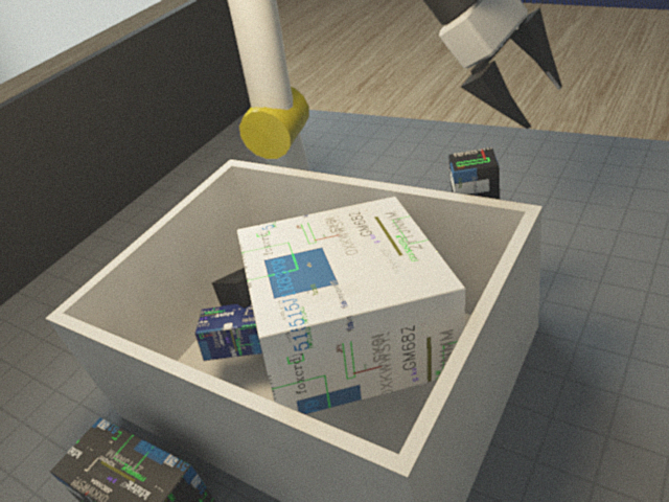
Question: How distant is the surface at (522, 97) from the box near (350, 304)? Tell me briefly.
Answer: Looks like 2453 millimetres.

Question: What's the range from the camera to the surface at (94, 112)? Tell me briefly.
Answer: Approximately 962 millimetres.

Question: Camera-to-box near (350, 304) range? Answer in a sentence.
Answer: Its depth is about 461 millimetres.

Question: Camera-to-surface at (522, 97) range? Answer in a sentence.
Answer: It's 2631 millimetres away.

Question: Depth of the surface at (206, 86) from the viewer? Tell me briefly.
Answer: About 1158 millimetres from the camera.

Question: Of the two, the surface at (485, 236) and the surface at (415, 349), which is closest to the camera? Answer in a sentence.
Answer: The nearer one is the surface at (415, 349).

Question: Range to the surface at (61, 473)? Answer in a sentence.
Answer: The camera is 535 millimetres from the surface at (61, 473).

